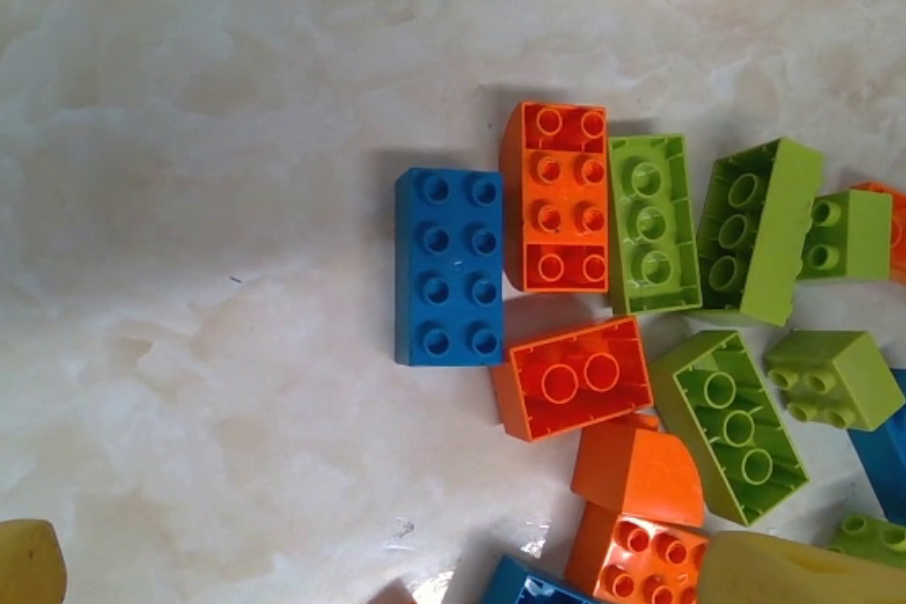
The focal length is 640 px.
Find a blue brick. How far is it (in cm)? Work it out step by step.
Position in the image: (447, 209)
Edge pixels: (448, 170), (448, 365)
Size in the image = 365 − 170 = 195 px
Actual size ≈ 6.3 cm
Depth = focal length × actual size ÷ size in the image = 640 × 6.3 ÷ 195 = 20.7 cm
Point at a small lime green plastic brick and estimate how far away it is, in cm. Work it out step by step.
Position in the image: (654, 261)
Edge pixels: (641, 135), (657, 310)
Size in the image = √((657 − 641)² + (310 − 135)²) = 176 px
Actual size ≈ 6.4 cm
Depth = focal length × actual size ÷ size in the image = 640 × 6.4 ÷ 176 = 23.3 cm
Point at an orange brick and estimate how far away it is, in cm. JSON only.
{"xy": [636, 564], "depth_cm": 22.0}
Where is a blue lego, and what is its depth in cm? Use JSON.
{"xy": [882, 448], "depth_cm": 25.1}
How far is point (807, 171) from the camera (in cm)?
22.1
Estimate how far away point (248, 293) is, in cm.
21.1
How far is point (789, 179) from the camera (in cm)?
22.0
